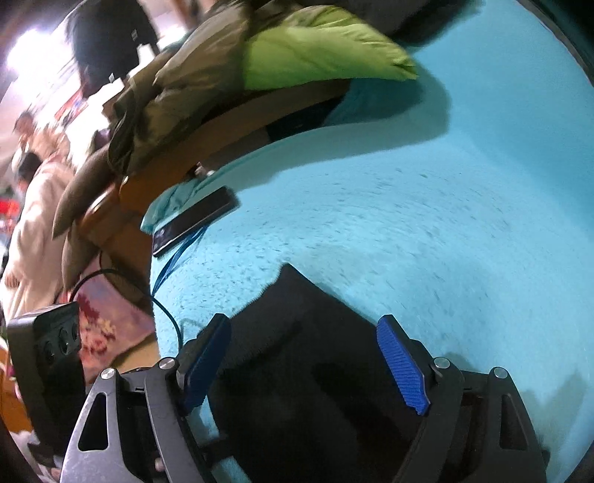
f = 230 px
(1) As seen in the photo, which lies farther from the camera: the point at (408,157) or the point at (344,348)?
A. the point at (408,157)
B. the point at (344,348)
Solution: A
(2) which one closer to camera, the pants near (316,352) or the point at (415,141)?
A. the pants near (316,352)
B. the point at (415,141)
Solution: A
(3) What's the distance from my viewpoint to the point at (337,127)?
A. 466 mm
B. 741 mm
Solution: A
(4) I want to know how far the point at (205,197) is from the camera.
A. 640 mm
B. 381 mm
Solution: B
